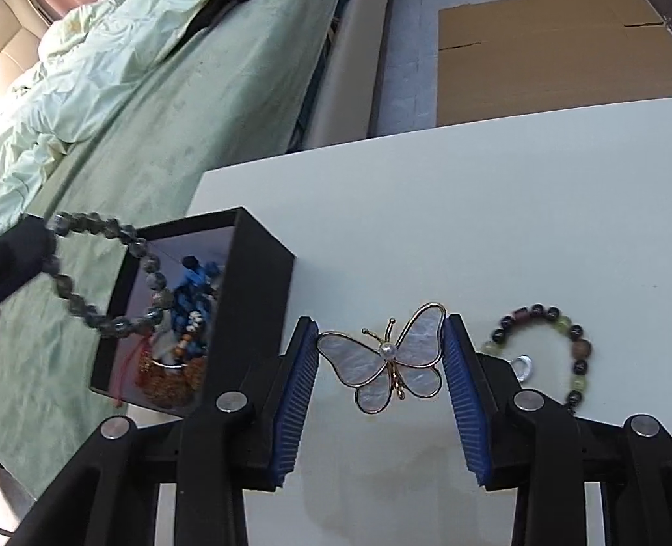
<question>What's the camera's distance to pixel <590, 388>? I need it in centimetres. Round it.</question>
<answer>15 cm.</answer>
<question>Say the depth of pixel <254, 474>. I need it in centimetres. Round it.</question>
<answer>7 cm.</answer>
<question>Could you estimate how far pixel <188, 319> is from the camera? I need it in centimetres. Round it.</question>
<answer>24 cm.</answer>
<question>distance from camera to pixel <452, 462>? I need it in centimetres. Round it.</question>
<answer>17 cm.</answer>
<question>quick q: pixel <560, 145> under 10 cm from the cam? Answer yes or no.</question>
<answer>No.</answer>
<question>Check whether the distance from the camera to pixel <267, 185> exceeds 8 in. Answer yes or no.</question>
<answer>Yes.</answer>
